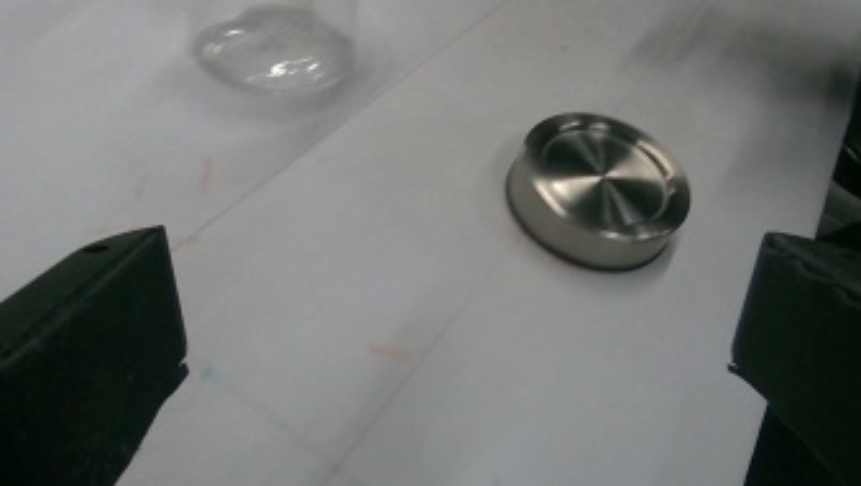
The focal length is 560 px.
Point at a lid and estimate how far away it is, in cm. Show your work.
Pixel: (599, 188)
Edges: (519, 152), (675, 230)
Span in the image = sqrt((675 - 519)^2 + (230 - 152)^2) = 174 px
Actual span: about 6.7 cm
Depth = focal length * actual span / span in the image = 560 * 6.7 / 174 = 21.6 cm
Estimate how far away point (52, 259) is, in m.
0.18
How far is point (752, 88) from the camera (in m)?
0.32
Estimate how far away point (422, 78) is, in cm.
26.8
